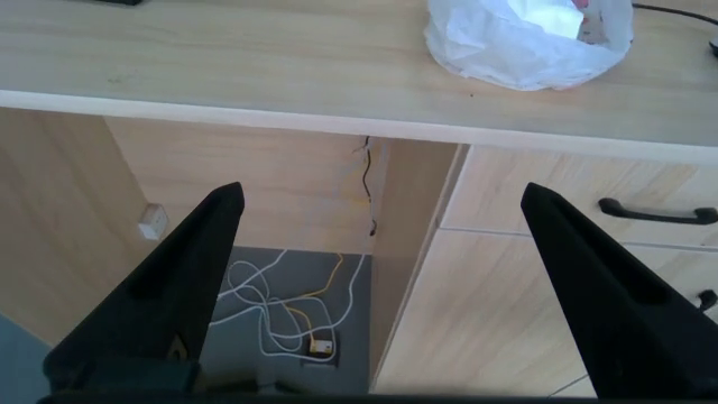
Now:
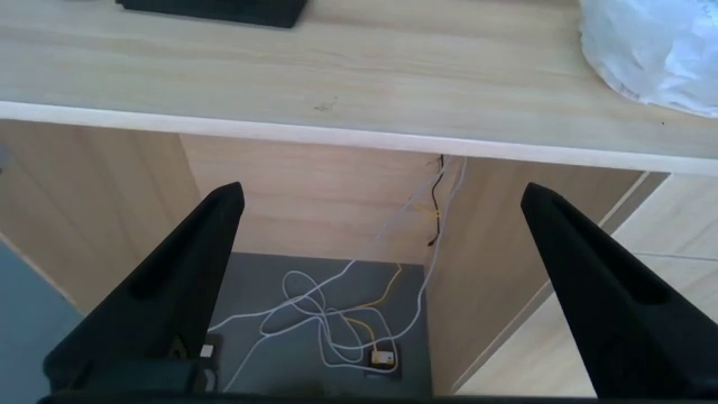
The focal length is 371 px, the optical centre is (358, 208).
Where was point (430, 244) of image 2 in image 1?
[371, 233]
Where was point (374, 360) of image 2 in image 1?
[312, 349]
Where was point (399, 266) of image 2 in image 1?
[341, 256]
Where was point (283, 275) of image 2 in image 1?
[229, 265]
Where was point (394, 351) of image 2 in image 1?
[333, 340]
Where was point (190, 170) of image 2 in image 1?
[118, 158]
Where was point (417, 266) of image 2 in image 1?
[363, 256]
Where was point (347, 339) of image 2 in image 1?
[286, 328]
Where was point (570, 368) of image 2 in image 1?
[478, 355]
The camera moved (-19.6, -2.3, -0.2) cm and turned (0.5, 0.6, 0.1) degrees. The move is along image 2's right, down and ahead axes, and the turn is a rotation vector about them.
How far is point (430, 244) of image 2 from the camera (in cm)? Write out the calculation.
In image 1: (371, 233)
Lens distortion: small
With the camera's turn undone = (371, 233) rotated by (-0.5, -0.6, -0.1) degrees = (367, 236)
Disparity in x = 367 - 430 = -63 px
Pixels from centre = 367 - 358 = 9 px
Depth = (focal length * move right - pixels from centre * move ahead) / disparity = (371 * (-19.6) - 9 * (-0.2)) / (-63) = (-7271.6 - (-1.8)) / (-63) = -7269.8 / (-63) = 115.4 cm
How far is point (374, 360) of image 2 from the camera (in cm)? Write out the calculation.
In image 1: (312, 349)
Lens distortion: small
With the camera's turn undone = (312, 349) rotated by (-0.5, -0.6, -0.1) degrees = (308, 353)
Disparity in x = 308 - 374 = -66 px
Pixels from centre = 308 - 358 = -50 px
Depth = (focal length * move right - pixels from centre * move ahead) / disparity = (371 * (-19.6) - (-50) * (-0.2)) / (-66) = (-7271.6 - 10) / (-66) = -7281.6 / (-66) = 110.3 cm
